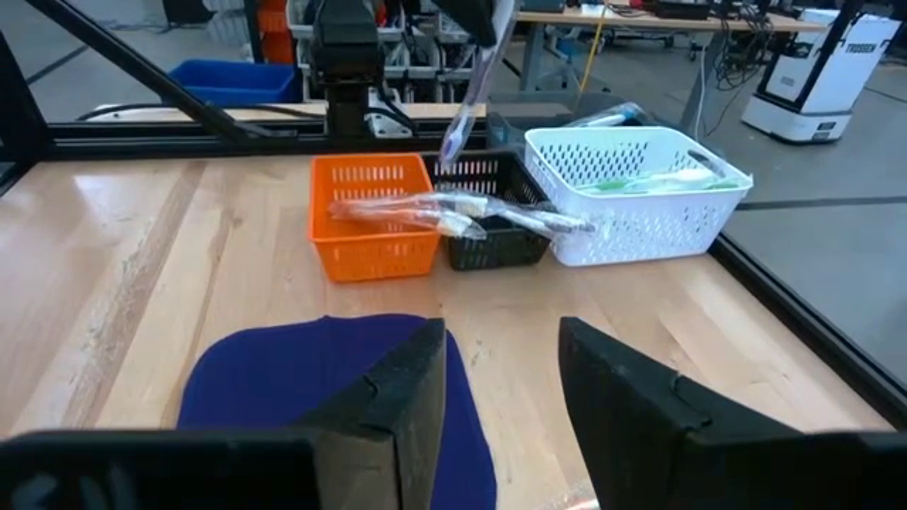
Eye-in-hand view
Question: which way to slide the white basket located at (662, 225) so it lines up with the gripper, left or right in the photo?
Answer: left

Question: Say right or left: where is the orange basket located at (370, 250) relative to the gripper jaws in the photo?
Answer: left

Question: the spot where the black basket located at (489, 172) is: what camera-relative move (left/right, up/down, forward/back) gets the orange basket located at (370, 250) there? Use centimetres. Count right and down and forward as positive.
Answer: (10.9, -9.1, 14.3)

